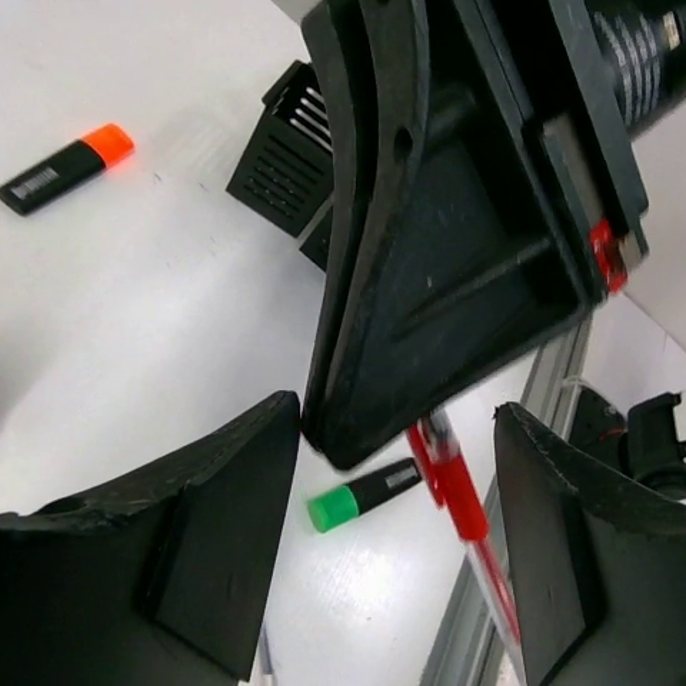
Prompt: Relative to my fingertips, how far to the side is the red pen at (453, 486), in centimetres?
Response: Right by 1.7 centimetres.

Prompt: What's the depth of the red pen at (453, 486) in this frame, in centimetres?
Response: Approx. 16.3 centimetres.

